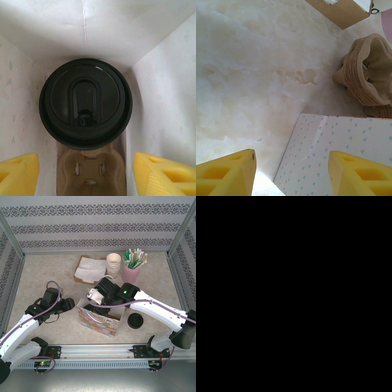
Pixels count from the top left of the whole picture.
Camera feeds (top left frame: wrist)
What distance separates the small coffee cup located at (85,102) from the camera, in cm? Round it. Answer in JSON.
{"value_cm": 14}

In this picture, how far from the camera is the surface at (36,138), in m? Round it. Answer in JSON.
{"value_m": 0.16}

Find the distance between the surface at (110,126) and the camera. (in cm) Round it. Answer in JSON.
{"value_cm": 13}

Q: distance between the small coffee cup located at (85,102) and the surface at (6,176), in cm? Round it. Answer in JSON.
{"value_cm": 8}

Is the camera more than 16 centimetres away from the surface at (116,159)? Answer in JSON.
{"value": true}

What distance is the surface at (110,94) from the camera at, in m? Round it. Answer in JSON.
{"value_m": 0.14}

